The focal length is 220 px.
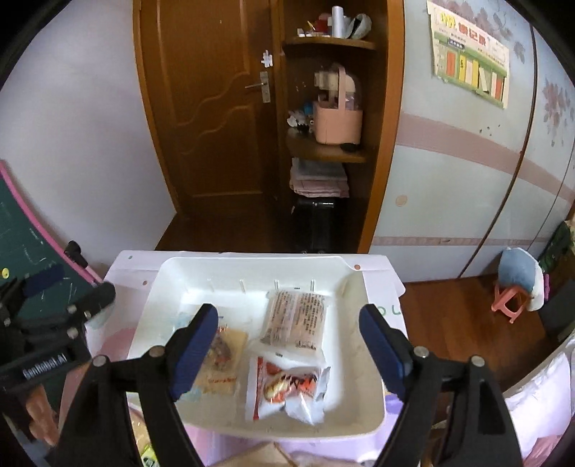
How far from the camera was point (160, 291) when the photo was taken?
301mm

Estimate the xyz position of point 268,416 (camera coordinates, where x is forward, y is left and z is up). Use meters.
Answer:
(0.228, 0.026, -0.223)

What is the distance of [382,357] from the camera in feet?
0.258

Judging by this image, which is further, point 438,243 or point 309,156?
point 438,243

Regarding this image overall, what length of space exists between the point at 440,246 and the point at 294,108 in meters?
1.090

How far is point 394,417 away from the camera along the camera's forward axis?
0.702 feet

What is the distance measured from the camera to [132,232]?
1075 millimetres

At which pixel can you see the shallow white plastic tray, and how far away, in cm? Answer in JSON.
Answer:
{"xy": [252, 268], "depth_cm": 33.8}

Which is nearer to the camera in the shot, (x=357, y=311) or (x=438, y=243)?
(x=357, y=311)

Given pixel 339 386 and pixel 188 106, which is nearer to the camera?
pixel 339 386

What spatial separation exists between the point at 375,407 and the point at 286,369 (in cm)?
11.9

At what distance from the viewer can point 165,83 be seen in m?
0.900

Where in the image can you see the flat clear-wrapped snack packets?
(295,318)

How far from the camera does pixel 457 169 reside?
63.1 cm

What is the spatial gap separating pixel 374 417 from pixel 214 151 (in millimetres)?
1476

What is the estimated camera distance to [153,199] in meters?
1.273

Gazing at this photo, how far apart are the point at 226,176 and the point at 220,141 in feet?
0.832

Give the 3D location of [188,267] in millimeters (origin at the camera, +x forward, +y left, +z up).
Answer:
(341, 167, -33)

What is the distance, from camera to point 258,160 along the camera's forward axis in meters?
1.315
